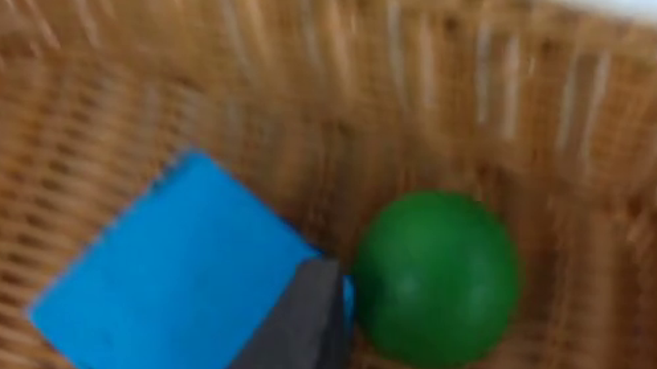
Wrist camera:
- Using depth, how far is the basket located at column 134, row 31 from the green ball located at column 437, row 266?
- Roughly 12.3 cm.
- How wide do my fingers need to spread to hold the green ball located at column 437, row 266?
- Around 4.1 cm across.
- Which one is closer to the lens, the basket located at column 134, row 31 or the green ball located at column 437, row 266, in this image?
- The green ball is in front.
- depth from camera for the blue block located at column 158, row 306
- Around 17.3 cm.
